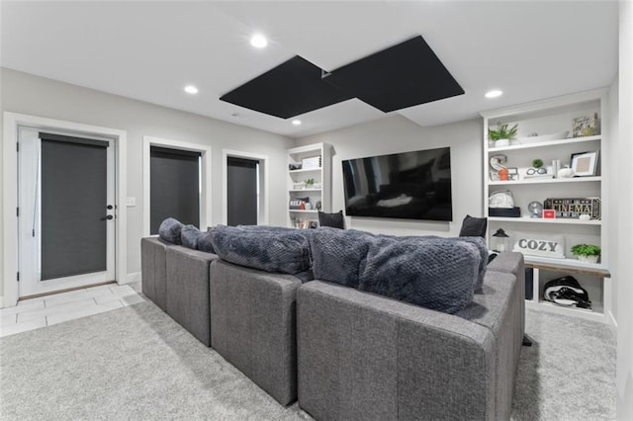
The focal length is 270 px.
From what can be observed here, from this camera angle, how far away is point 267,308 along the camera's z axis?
1.40 m

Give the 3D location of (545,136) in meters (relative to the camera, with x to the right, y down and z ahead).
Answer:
(2.68, -0.86, 3.16)

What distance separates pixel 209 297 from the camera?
1.90 m

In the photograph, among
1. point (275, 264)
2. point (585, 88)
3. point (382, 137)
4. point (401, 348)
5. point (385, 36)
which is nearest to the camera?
point (401, 348)

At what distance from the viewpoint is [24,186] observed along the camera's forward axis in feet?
9.87

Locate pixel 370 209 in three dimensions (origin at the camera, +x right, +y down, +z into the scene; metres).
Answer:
(0.92, -0.03, 4.62)

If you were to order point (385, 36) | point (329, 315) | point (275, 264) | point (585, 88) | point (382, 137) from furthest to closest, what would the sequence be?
point (382, 137), point (585, 88), point (385, 36), point (275, 264), point (329, 315)

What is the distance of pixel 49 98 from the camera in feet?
9.95

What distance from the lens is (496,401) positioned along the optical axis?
884 millimetres

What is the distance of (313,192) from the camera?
555cm

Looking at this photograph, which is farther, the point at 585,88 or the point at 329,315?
the point at 585,88

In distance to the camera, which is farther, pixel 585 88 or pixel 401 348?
pixel 585 88

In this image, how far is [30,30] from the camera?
2.21 meters

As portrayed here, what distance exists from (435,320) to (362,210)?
3842mm

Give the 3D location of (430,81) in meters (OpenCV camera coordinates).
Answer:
(1.10, -1.24, 2.60)

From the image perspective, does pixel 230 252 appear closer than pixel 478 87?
Yes

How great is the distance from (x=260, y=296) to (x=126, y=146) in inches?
131

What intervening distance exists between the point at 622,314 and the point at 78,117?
482cm

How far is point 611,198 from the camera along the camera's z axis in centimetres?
260

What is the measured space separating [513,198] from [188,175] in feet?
15.4

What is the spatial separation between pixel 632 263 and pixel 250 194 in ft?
16.3

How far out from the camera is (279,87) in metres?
3.11

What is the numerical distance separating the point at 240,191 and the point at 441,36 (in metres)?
4.03
